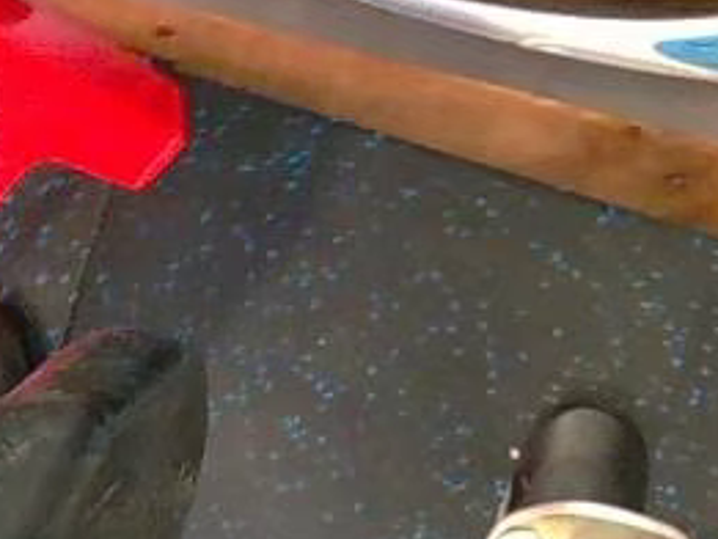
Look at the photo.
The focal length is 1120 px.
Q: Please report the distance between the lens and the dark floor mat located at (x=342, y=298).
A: ~62.0 cm
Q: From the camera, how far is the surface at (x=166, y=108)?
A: ~62.1 cm
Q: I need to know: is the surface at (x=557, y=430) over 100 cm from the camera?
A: Nope
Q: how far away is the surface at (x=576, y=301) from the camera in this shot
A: ~60.1 cm
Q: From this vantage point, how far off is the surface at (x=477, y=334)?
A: ~60.8 cm
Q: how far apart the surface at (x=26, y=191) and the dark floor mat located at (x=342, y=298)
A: ~20.1 cm
